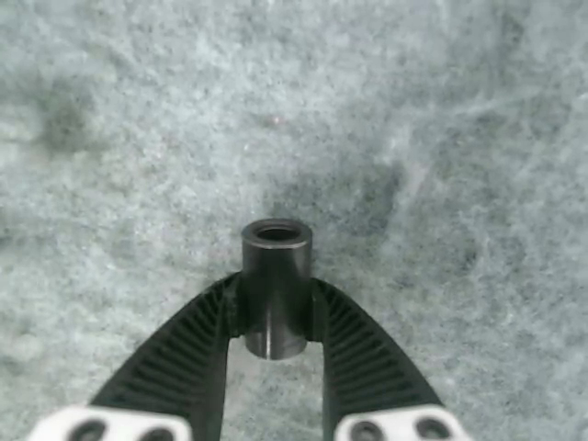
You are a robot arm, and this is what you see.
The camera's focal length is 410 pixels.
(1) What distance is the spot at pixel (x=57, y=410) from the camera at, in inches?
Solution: 5.5
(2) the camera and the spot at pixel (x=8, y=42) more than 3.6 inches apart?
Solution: yes
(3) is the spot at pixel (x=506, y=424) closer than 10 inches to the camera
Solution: yes
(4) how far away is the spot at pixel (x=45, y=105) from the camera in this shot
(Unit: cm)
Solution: 12.2
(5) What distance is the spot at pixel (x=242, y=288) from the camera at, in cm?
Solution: 11.7
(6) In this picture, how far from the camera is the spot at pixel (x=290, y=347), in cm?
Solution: 11.7
